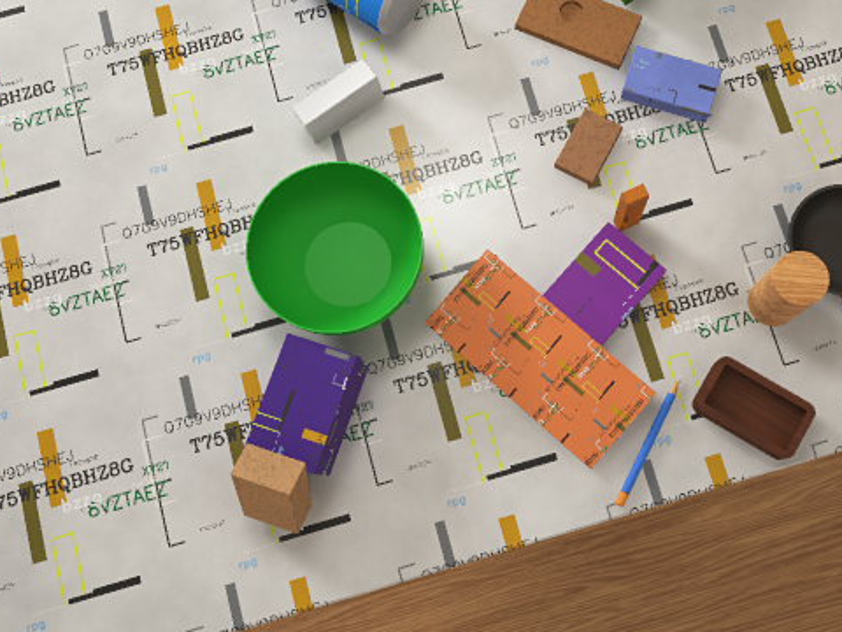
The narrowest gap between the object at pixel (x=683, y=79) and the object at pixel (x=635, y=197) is 3.7 in.
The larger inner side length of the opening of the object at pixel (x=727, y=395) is 2.9 in.
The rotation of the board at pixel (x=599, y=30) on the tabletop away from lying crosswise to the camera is 25°.
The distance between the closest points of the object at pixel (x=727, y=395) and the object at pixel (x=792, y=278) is 1.7 in.
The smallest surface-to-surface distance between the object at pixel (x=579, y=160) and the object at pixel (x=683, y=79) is 1.0 in.
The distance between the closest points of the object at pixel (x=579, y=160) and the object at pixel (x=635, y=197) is 1.4 in.
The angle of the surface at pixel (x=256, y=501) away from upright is 24°.
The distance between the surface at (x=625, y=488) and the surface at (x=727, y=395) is 4.3 in.
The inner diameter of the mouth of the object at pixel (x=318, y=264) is 5.3 in.
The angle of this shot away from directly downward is 13°.
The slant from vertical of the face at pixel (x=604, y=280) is 90°.
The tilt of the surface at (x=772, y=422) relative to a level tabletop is 0°.
